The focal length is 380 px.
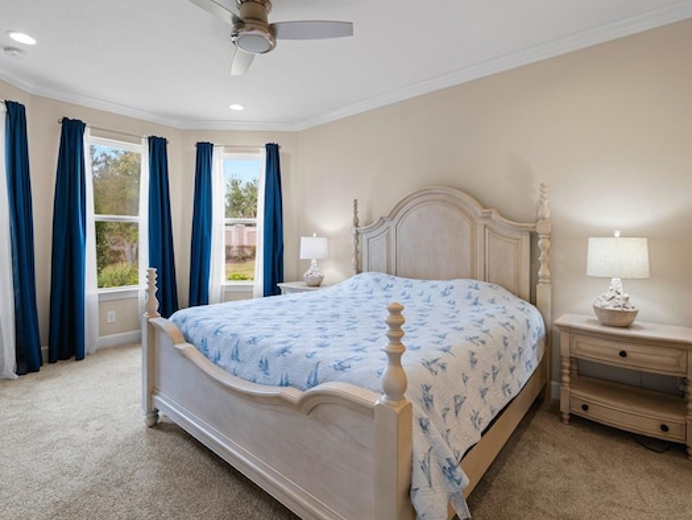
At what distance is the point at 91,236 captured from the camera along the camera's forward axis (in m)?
3.94

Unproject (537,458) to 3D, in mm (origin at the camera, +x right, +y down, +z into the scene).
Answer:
(1042, 1082, 2065)

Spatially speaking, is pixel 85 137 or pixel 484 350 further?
pixel 85 137

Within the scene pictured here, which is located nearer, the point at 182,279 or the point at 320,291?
the point at 320,291

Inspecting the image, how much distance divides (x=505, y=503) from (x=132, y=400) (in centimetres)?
259

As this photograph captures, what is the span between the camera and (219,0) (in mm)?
2292

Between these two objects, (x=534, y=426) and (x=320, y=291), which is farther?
(x=320, y=291)

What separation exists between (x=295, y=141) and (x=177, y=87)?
1.54 metres

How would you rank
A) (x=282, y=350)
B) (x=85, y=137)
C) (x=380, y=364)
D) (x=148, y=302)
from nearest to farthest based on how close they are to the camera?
(x=380, y=364) → (x=282, y=350) → (x=148, y=302) → (x=85, y=137)

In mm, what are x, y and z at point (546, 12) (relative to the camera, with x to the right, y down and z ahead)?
(1287, -1589, 2410)

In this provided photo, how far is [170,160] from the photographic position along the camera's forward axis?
15.2 ft

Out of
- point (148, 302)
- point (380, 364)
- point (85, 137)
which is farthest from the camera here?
point (85, 137)

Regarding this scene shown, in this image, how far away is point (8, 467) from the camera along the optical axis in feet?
6.61

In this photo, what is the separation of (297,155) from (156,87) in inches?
67.3

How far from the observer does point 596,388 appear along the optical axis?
95.4 inches

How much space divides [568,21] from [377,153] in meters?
1.91

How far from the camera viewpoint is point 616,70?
2.58 meters

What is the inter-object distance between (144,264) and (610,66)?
186 inches

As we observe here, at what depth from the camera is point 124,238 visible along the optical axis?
4.33 meters

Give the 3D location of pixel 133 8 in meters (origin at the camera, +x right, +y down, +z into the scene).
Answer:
(-1.33, -1.58, 2.36)

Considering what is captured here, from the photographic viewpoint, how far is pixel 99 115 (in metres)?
4.03

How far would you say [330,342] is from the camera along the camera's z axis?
1.75m

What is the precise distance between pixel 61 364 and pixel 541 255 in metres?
4.37
